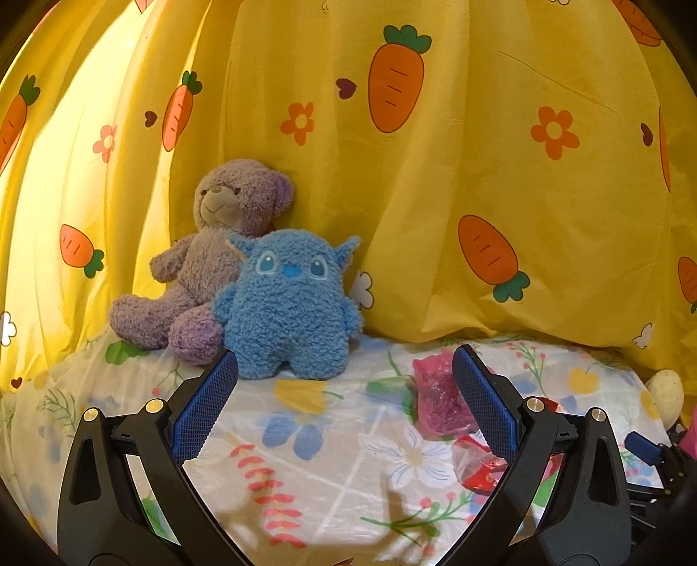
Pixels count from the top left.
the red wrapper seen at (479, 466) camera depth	201 mm
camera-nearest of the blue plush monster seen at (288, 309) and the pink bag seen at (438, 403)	the pink bag
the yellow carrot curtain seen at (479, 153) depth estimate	317 mm
